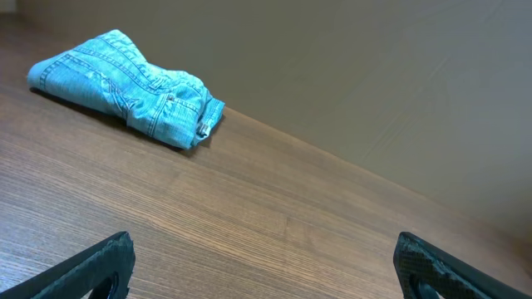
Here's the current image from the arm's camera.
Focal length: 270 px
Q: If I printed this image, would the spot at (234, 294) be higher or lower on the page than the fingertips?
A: lower
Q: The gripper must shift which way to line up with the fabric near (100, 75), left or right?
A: left
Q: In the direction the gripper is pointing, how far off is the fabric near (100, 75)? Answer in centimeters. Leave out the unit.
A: 31.3
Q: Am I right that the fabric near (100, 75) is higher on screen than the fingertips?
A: yes
